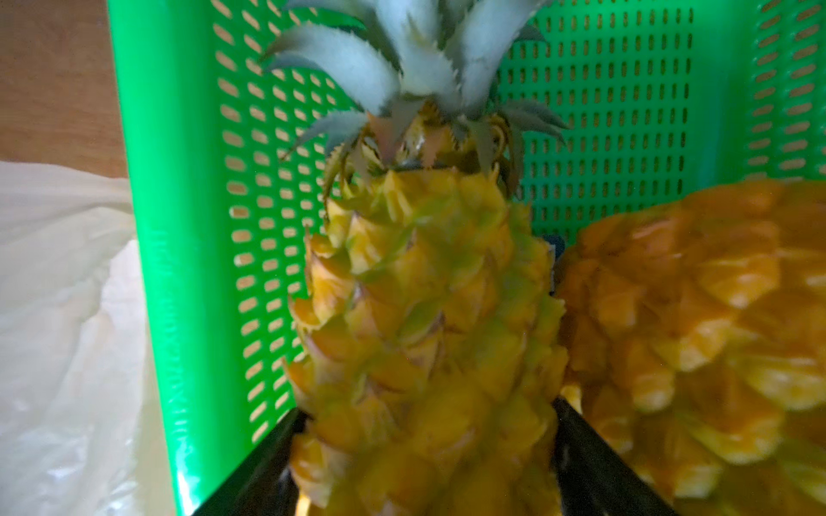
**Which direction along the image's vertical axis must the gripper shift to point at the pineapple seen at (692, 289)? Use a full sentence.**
To aim directly at the pineapple seen at (692, 289), the end effector must shift, in its own camera frame, up.

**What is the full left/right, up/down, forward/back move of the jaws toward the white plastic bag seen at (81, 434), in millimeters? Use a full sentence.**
The move that takes the tool tip to the white plastic bag seen at (81, 434), in its own frame, is 234 millimeters to the left, 105 millimeters down and 63 millimeters forward.

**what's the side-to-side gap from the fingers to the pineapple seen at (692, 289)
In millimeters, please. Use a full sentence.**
To line the gripper up with the pineapple seen at (692, 289), it needs to move 72 millimeters to the right.

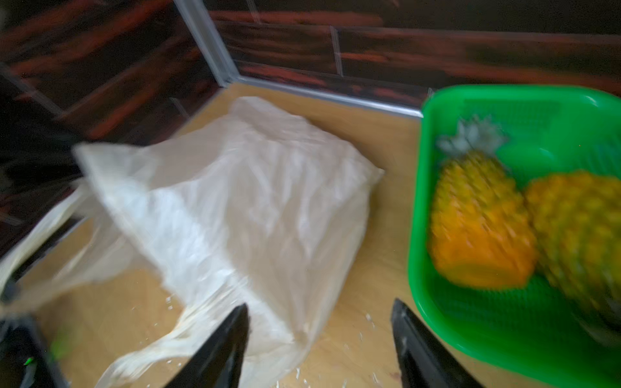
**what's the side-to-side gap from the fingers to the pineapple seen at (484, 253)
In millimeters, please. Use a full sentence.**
To line the gripper up with the pineapple seen at (484, 253), it needs to move 174 millimeters to the right.

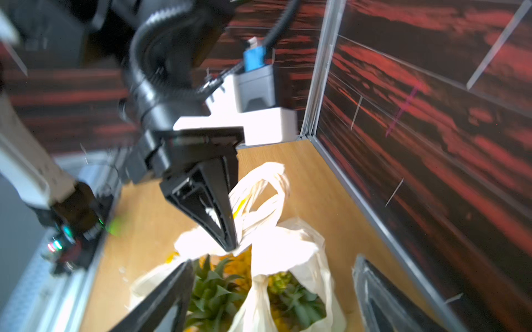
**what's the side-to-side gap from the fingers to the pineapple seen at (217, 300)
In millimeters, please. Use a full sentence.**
To line the gripper up with the pineapple seen at (217, 300), it needs to move 70 millimeters to the left.

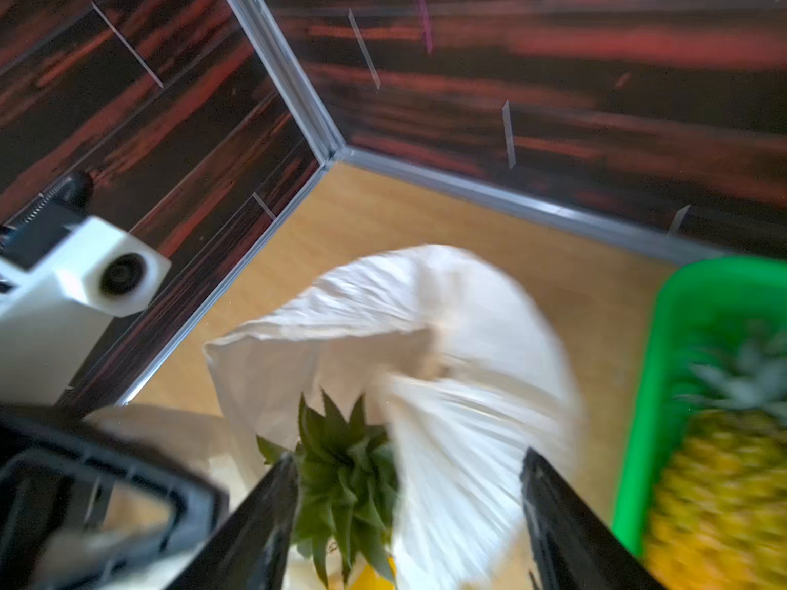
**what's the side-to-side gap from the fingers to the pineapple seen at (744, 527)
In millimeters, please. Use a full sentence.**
To line the gripper up with the pineapple seen at (744, 527), it needs to move 225 millimeters to the right.

